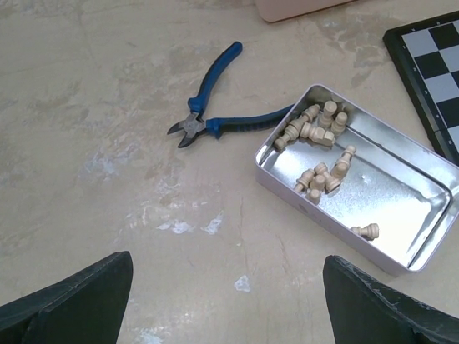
Find the left/right offset of the metal tin at [421, 204] relative to the tips of the gripper. Answer in a sentence. To be in line with the metal tin at [421, 204], the fingertips should slide 19.7 cm right.
Measured only along the gripper's pointing direction, how far away from the fingertips is the metal tin at [421, 204]? Answer in a sentence. Along the tool axis, the metal tin at [421, 204] sits beyond the tool tip by 17.5 cm.
